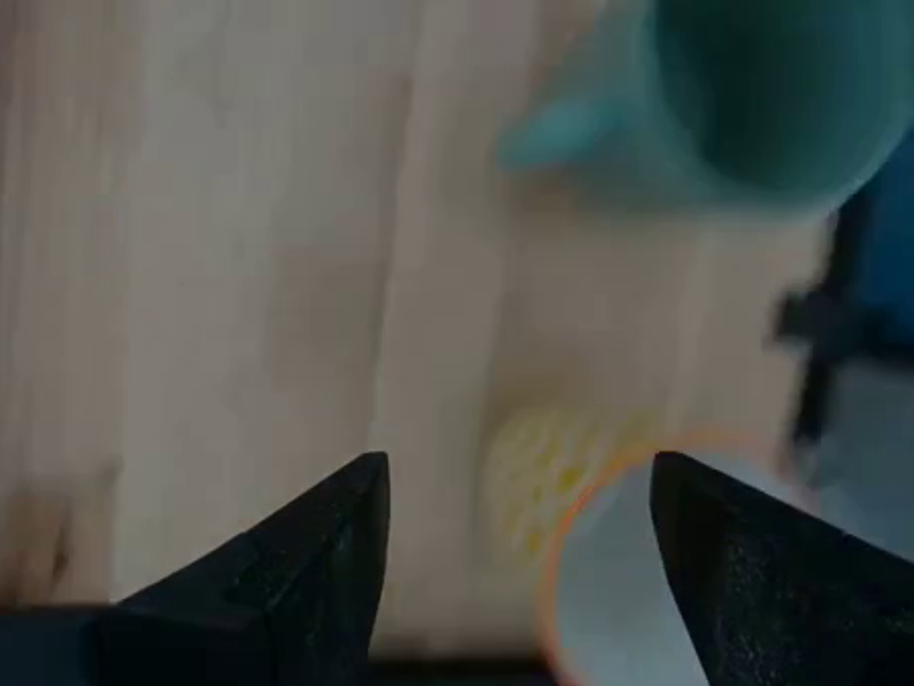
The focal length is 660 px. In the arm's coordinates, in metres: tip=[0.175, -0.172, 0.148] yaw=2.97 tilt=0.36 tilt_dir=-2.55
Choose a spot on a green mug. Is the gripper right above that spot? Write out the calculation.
Green mug: at (769, 81)
Spot straight below the gripper: (388, 378)
Offset right in the picture ≈ 0.118 m
Offset up in the picture ≈ 0.105 m
Picture right, in the arm's axes = (cos(yaw), sin(yaw)) = (cos(2.97), sin(2.97)) = (-0.985, 0.171)
Picture up, in the arm's axes = (-sin(yaw), cos(yaw)) = (-0.171, -0.985)
Move = offset right · picture right + offset up · picture up = 0.118 · (-0.985, 0.171) + 0.105 · (-0.171, -0.985) = (-0.134, -0.083) m
Goal = tip + move = (0.175, -0.172) + (-0.134, -0.083) = (0.041, -0.255) m
Length of the move = √((-0.134)² + (-0.083)²) = 0.158 m
Lined up (within 0.02 m)? 0.158 ≥ 0.02, so no
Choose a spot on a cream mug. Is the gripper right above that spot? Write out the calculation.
Cream mug: at (629, 587)
Spot straight below the gripper: (388, 378)
Offset right in the picture ≈ 0.054 m
Offset up in the picture ≈ -0.052 m
Picture right, in the arm's axes = (cos(yaw), sin(yaw)) = (cos(2.97), sin(2.97)) = (-0.985, 0.171)
Picture up, in the arm's axes = (-sin(yaw), cos(yaw)) = (-0.171, -0.985)
Move = offset right · picture right + offset up · picture up = 0.054 · (-0.985, 0.171) + (-0.052) · (-0.171, -0.985) = (-0.044, 0.060) m
Goal = tip + move = (0.175, -0.172) + (-0.044, 0.060) = (0.131, -0.112) m
Length of the move = √((-0.044)² + 0.060²) = 0.074 m
Lined up (within 0.02 m)? 0.074 ≥ 0.02, so no
